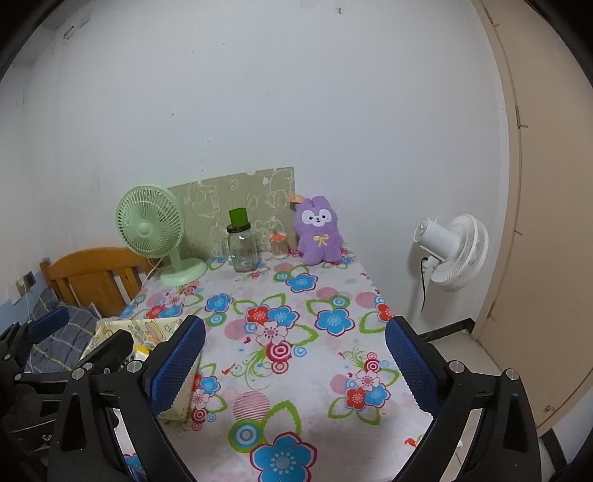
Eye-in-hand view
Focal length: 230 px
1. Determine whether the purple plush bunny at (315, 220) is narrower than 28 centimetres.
yes
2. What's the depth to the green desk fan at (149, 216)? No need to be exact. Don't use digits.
fifty centimetres
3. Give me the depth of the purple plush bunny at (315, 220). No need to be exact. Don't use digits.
sixty-eight centimetres
